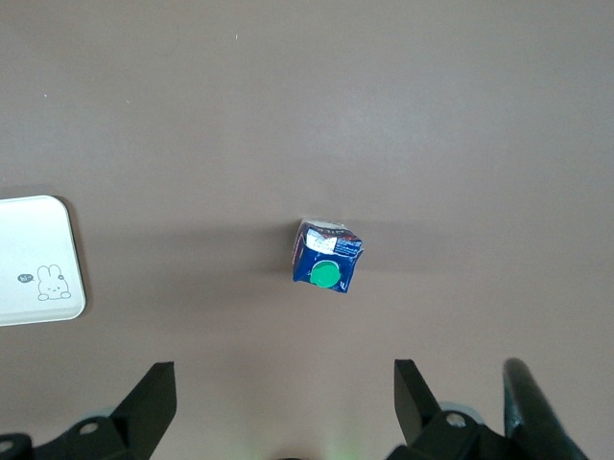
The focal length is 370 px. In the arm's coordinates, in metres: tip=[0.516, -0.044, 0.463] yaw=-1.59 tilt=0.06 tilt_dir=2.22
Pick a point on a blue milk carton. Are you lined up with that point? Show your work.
Blue milk carton: pixel (327, 251)
Spot straight below the gripper: (307, 249)
Error right in the picture ≈ 0.023 m
Error up in the picture ≈ -0.003 m
Picture right, in the arm's axes = (cos(yaw), sin(yaw)) = (cos(-1.59), sin(-1.59)) = (-0.019, -1.000)
Picture up, in the arm's axes = (-sin(yaw), cos(yaw)) = (1.000, -0.019)
Move = error right × picture right + error up × picture up = 0.023 × (-0.019, -1.000) + (-0.003) × (1.000, -0.019) = (-0.003, -0.023) m
New position = tip + move = (0.516, -0.044) + (-0.003, -0.023) = (0.513, -0.067) m
Distance to move = √((-0.003)² + (-0.023)²) = 0.023 m
Lined up (within 0.02 m)? 0.023 ≥ 0.02, so no
